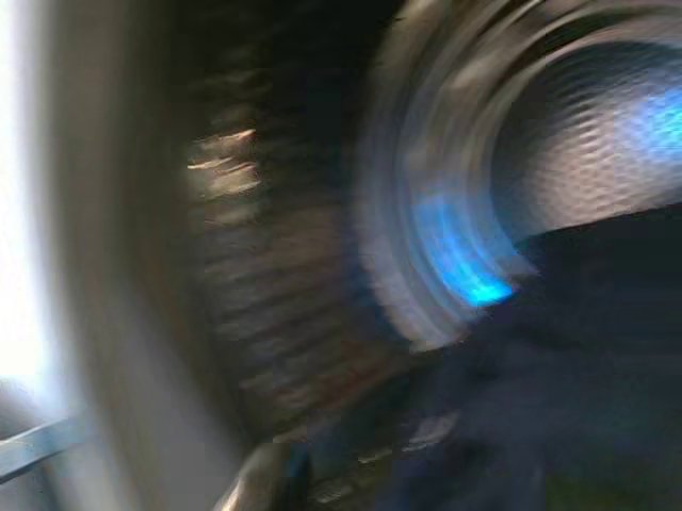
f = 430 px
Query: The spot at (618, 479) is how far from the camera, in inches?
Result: 2.9 in, roughly.
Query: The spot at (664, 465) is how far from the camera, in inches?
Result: 2.8 in, roughly.
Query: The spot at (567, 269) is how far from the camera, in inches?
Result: 4.1 in, roughly.
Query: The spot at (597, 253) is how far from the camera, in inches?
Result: 4.1 in, roughly.
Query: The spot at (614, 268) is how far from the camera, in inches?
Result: 3.8 in, roughly.
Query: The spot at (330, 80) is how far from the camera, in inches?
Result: 6.8 in, roughly.
